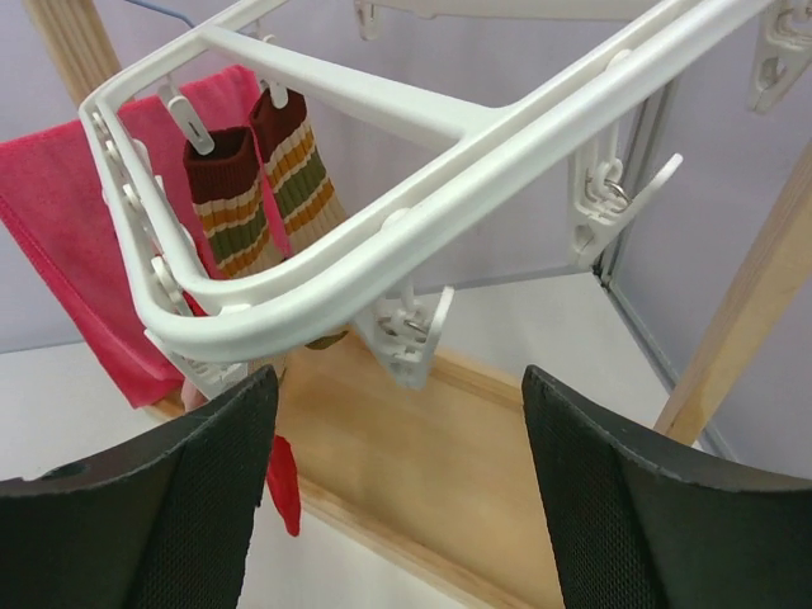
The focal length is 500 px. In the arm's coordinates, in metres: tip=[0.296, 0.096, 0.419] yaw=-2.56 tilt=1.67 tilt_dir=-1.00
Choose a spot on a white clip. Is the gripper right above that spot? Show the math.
White clip: at (784, 45)
Where the gripper would land: (397, 374)
Error right in the picture ~ 0.143 m
Error up in the picture ~ 0.097 m
Picture right, in the arm's axes = (cos(yaw), sin(yaw)) = (cos(-2.56), sin(-2.56)) = (-0.836, -0.549)
Picture up, in the arm's axes = (-sin(yaw), cos(yaw)) = (0.549, -0.836)
Move = error right * picture right + error up * picture up = 0.143 * (-0.836, -0.549) + 0.097 * (0.549, -0.836) = (-0.066, -0.160) m
New position = tip + move = (0.296, 0.096) + (-0.066, -0.160) = (0.230, -0.064) m
Length of the move = sqrt((-0.066)**2 + (-0.160)**2) = 0.173 m
Lined up (within 0.02 m)? 0.173 >= 0.02, so no
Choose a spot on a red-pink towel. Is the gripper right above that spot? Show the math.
Red-pink towel: at (55, 215)
Where the gripper would land: (397, 374)
Error right in the picture ~ -0.293 m
Error up in the picture ~ 0.256 m
Picture right, in the arm's axes = (cos(yaw), sin(yaw)) = (cos(-2.56), sin(-2.56)) = (-0.836, -0.549)
Picture up, in the arm's axes = (-sin(yaw), cos(yaw)) = (0.549, -0.836)
Move = error right * picture right + error up * picture up = -0.293 * (-0.836, -0.549) + 0.256 * (0.549, -0.836) = (0.385, -0.053) m
New position = tip + move = (0.296, 0.096) + (0.385, -0.053) = (0.681, 0.043) m
Length of the move = sqrt(0.385**2 + (-0.053)**2) = 0.389 m
Lined up (within 0.02 m)? 0.389 >= 0.02, so no
